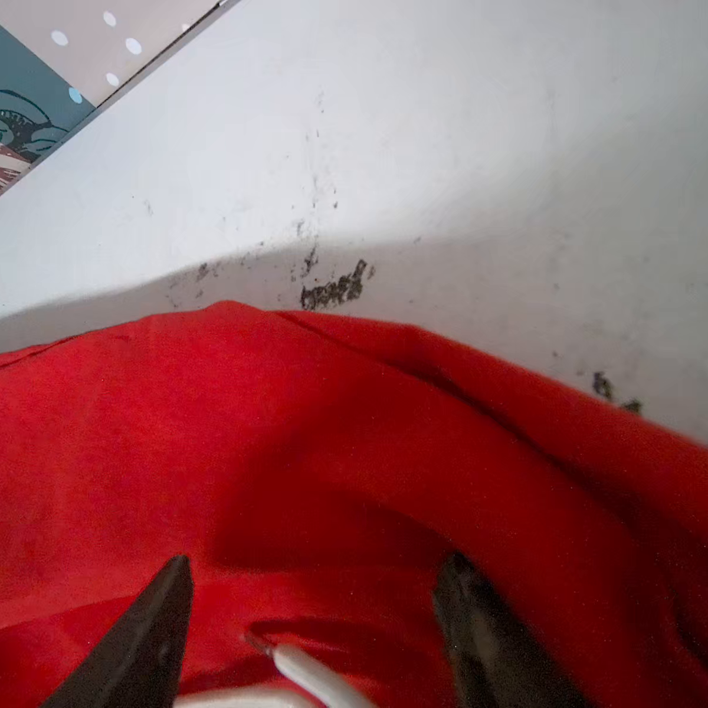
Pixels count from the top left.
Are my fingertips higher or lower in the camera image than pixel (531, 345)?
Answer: lower
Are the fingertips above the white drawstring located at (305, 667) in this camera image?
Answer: yes
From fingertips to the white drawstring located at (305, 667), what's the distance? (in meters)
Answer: 0.030 m
